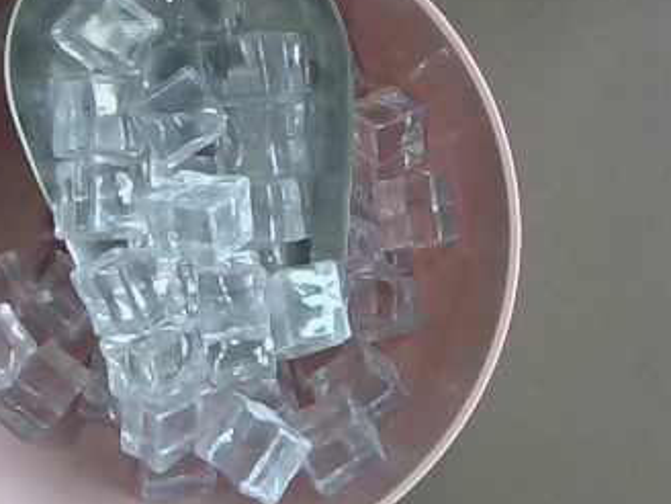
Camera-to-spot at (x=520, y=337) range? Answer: Approx. 376 millimeters
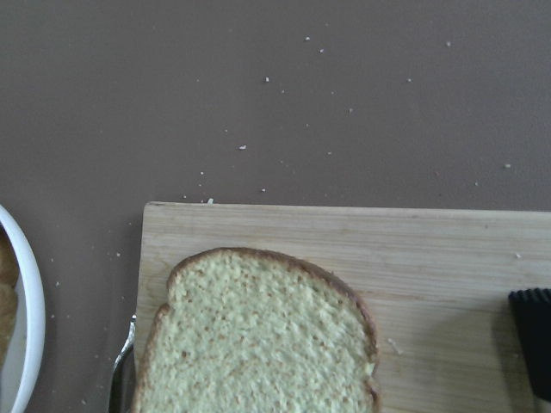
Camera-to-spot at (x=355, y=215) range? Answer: Approx. 187 millimeters
